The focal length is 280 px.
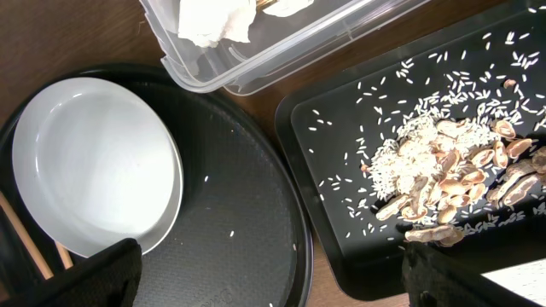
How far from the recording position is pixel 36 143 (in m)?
0.287

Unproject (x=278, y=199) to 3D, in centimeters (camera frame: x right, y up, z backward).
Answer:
(0.8, -4.5, -26.6)

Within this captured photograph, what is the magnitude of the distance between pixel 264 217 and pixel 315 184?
0.195ft

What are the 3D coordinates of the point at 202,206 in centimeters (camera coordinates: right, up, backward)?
(-6.9, -5.5, -28.1)

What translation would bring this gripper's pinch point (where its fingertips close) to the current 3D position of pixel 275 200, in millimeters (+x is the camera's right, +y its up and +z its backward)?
(5, -12, -172)

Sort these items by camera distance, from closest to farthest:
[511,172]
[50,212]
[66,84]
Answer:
1. [511,172]
2. [66,84]
3. [50,212]

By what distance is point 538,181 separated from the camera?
0.751 feet

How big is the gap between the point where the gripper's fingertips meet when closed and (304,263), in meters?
0.190

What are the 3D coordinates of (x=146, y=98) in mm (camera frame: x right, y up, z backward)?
(-123, 53, -273)

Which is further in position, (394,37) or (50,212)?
(50,212)

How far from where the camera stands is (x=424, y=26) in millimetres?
226

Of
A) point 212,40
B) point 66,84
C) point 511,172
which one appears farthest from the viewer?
point 66,84

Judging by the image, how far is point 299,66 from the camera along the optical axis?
0.795 feet

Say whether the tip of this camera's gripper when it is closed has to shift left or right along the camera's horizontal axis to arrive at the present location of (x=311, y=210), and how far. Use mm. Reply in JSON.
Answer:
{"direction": "right", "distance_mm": 38}

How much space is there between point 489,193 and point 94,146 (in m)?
0.379

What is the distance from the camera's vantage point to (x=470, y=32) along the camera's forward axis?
0.221m

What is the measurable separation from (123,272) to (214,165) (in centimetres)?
18.9

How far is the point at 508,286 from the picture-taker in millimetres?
247

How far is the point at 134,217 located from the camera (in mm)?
295

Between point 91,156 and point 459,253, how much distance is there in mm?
369

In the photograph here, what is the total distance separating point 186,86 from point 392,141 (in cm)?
17.9

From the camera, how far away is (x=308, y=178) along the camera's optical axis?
0.851ft

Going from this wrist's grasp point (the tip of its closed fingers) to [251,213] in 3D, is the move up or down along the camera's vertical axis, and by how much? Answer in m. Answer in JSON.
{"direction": "down", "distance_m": 0.025}

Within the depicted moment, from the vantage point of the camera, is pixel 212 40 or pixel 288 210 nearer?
pixel 212 40

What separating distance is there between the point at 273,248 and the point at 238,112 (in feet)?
0.452

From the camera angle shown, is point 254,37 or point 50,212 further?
point 50,212

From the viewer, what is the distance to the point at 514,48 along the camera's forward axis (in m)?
0.218
